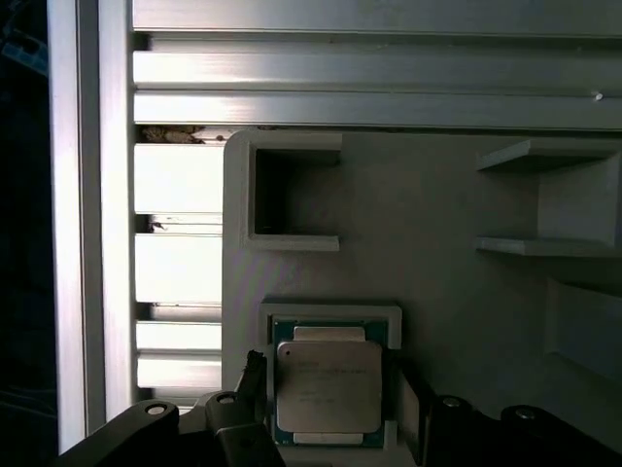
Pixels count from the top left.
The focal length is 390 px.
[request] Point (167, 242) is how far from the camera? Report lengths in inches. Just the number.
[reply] 6.8
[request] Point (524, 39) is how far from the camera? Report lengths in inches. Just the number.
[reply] 6.5
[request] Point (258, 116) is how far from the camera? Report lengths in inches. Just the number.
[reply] 6.6
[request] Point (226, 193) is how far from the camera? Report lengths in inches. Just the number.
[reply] 6.5
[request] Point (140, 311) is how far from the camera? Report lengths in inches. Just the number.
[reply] 7.0
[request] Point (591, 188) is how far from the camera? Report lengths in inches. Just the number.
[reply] 5.2
